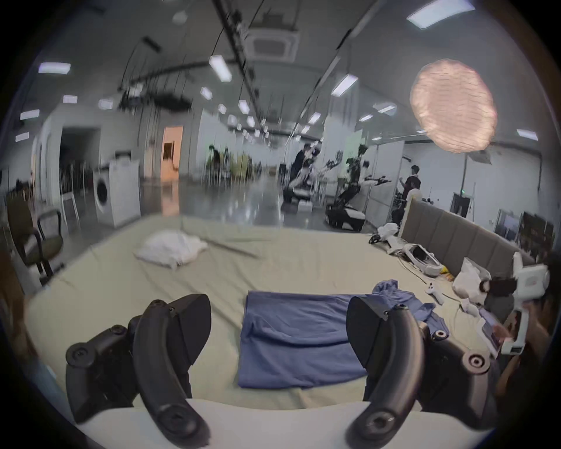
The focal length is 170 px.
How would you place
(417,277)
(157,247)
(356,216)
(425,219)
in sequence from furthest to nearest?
(356,216) → (425,219) → (417,277) → (157,247)

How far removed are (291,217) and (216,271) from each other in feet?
9.04

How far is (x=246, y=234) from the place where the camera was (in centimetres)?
92.8

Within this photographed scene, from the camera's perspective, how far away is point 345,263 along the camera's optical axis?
0.76 meters

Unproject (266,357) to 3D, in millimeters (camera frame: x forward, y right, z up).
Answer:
(284, -32, -286)

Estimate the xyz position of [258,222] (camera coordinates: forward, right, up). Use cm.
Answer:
(268.6, -37.1, 4.2)

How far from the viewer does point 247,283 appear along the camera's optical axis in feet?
1.74

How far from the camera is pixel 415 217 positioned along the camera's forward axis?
1015 millimetres

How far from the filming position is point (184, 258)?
0.56 m

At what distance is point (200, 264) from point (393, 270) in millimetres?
920

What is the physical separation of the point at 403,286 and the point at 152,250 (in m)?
1.10

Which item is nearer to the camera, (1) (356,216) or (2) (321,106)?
(1) (356,216)

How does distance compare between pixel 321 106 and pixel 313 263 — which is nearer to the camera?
pixel 313 263

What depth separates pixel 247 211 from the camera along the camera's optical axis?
320.9 cm

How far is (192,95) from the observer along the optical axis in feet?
16.51

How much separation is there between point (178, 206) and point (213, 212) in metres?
0.84

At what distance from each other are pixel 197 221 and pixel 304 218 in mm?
2506

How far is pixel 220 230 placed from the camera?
927 millimetres

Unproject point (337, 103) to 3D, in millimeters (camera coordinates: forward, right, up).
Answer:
(4998, 2175, 4676)

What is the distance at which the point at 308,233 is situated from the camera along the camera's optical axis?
109.2 centimetres

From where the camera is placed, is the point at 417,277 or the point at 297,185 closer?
the point at 417,277

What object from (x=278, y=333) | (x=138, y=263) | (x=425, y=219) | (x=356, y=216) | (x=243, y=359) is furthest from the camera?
(x=356, y=216)

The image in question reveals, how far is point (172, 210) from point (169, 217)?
6.805 ft
